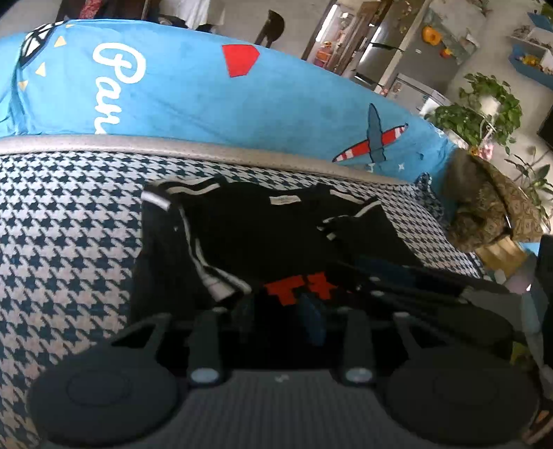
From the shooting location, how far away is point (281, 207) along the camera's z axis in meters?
0.320

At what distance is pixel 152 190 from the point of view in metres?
0.248

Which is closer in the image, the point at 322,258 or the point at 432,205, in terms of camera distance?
the point at 322,258

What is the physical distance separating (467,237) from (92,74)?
0.727 metres

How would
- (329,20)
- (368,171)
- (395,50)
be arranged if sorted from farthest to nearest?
(329,20)
(395,50)
(368,171)

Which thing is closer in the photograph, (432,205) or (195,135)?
(195,135)

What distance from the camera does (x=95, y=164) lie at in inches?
10.05

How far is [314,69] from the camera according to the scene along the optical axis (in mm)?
385

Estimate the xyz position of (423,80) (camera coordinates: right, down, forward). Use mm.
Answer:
(1166, -1181, 1614)

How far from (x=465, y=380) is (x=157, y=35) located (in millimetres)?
429

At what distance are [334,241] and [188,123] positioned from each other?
0.266 m

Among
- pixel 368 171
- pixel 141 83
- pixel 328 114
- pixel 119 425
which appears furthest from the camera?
pixel 368 171

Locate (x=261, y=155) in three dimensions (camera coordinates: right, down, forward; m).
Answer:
(-0.024, -0.109, 0.402)

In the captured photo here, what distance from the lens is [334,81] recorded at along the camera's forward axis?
40.8 centimetres

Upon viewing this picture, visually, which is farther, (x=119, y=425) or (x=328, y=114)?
(x=328, y=114)

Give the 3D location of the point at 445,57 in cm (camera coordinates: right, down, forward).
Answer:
(135.4, -138.8, 145.3)

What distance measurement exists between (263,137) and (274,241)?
206 mm

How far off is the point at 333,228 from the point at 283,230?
0.075 metres

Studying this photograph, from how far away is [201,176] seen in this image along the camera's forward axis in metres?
0.312

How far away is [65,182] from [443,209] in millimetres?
720

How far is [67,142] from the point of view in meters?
0.253

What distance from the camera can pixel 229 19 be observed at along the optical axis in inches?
88.03

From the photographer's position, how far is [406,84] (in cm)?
150.1
